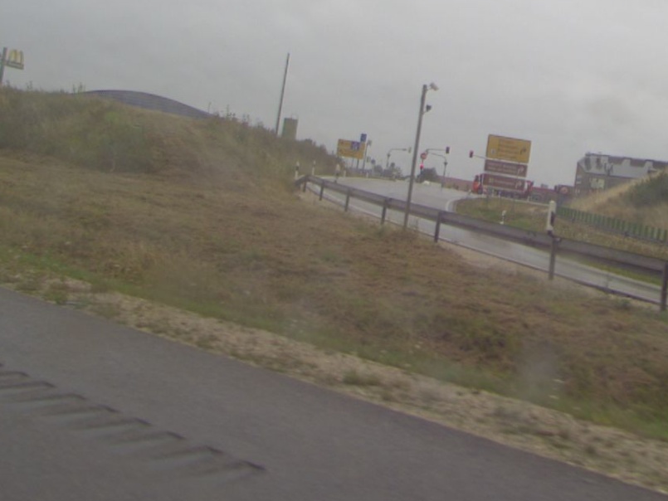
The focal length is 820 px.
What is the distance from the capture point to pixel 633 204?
64.0 m

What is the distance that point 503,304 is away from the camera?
1065 centimetres

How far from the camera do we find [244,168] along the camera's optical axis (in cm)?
3400

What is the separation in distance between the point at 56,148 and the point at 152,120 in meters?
4.04

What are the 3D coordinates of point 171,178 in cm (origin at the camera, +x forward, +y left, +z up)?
(2938, 547, 242)

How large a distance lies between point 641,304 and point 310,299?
533cm

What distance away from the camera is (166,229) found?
1451 cm

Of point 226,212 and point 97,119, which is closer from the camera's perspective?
point 226,212

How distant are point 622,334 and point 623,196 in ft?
197

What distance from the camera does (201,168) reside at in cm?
3161

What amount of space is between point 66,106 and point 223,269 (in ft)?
112

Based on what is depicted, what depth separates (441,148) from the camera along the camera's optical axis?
57393 millimetres

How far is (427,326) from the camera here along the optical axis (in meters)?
9.90

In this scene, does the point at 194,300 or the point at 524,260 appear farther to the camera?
the point at 524,260

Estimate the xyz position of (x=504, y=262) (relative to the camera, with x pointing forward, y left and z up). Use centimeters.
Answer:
(1701, -360, -26)

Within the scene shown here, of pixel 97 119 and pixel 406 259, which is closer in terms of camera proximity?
pixel 406 259

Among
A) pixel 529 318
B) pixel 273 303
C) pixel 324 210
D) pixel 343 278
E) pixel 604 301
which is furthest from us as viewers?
pixel 324 210

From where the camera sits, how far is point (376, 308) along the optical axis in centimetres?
1050

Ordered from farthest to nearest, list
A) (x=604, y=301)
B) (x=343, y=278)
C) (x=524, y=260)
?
(x=524, y=260) > (x=604, y=301) > (x=343, y=278)

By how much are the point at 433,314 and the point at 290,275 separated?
2.75 meters

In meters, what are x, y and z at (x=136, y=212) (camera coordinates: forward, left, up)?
(15.70, 3.51, 0.69)

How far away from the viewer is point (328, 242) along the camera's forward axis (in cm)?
1695

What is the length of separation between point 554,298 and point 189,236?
19.9 feet
